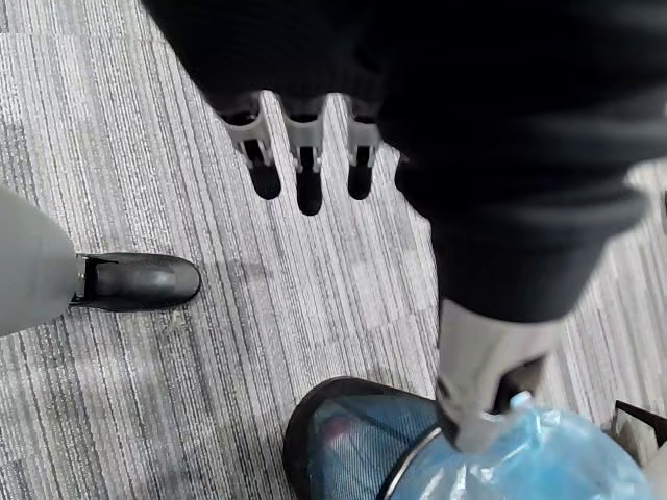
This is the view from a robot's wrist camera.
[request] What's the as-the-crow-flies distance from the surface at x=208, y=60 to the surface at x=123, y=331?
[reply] 16.0 inches.
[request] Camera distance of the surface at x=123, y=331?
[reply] 14.7 inches.
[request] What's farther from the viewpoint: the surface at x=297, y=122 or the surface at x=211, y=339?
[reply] The surface at x=211, y=339.
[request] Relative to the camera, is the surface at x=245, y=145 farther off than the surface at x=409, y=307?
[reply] Nope.
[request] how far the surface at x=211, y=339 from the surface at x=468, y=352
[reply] 16.0 inches.
